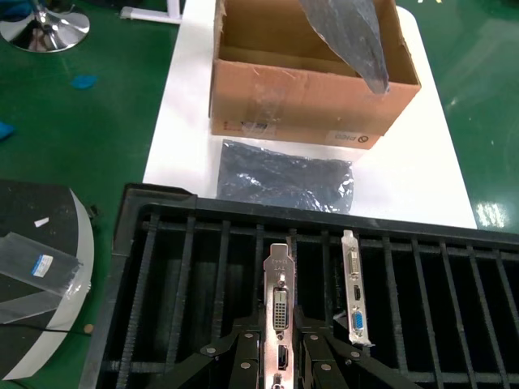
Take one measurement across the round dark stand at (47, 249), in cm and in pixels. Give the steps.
Actual span ≈ 46.4 cm
Endpoints: (47, 184), (47, 361)
Apparent span = 361 − 184 = 177 px
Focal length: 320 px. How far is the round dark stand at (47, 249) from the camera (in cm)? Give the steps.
Distance = focal length × actual span / apparent span = 320 × 46.4 / 177 = 83.9 cm
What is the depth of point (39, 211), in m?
0.85
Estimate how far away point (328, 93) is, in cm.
47.6
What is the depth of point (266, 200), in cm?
51.2
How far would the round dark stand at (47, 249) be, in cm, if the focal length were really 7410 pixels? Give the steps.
Distance = focal length × actual span / apparent span = 7410 × 46.4 / 177 = 1942.5 cm
